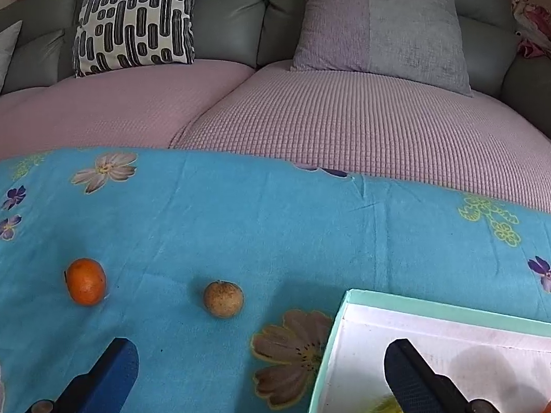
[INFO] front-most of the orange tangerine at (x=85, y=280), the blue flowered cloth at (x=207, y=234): orange tangerine
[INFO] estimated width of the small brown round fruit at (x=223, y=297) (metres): 0.027
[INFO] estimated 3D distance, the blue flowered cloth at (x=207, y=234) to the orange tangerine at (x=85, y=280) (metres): 0.105
